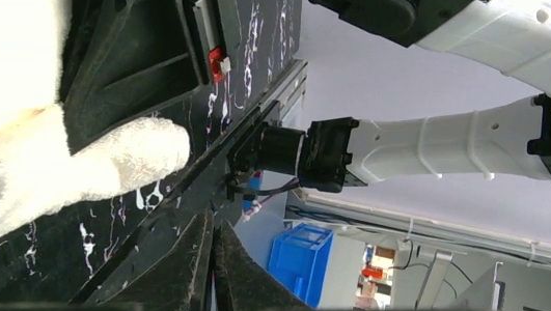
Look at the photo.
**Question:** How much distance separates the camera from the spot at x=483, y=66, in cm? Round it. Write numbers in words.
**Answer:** Seventy-seven centimetres.

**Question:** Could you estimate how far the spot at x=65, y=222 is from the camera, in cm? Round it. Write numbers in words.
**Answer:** Twenty-five centimetres.

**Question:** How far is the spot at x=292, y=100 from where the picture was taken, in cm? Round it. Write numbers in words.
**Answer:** Eighty centimetres.

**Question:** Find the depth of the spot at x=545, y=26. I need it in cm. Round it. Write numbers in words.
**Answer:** Twenty-eight centimetres.

